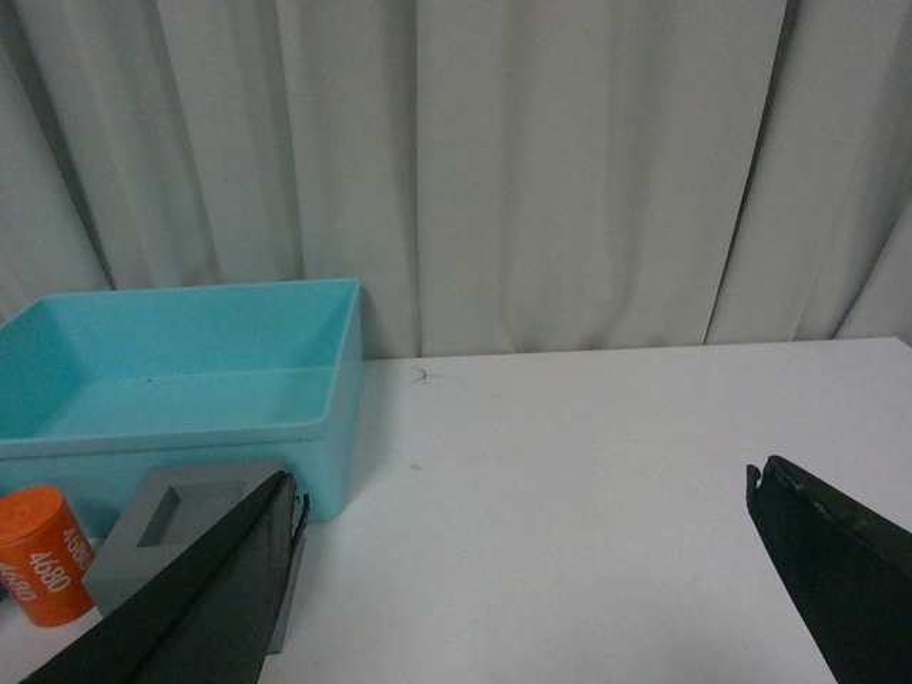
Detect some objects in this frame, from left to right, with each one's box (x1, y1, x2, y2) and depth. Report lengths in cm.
light blue bin: [0, 279, 362, 536], 58.7 cm
orange cylinder: [0, 486, 94, 627], 33.7 cm
gray box: [83, 459, 304, 653], 35.3 cm

